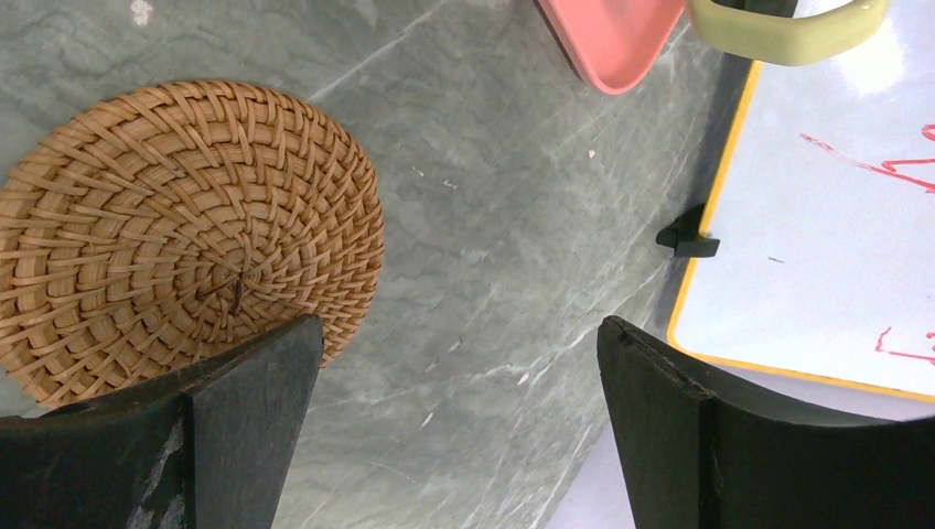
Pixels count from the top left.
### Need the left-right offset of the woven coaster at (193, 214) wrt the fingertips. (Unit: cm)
left by 6.3 centimeters

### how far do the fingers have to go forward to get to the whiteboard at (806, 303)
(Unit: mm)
about 121 millimeters

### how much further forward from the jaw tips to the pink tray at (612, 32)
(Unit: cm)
about 12.8 centimeters

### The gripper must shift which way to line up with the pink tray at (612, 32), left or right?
right

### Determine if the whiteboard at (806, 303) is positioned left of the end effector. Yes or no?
no

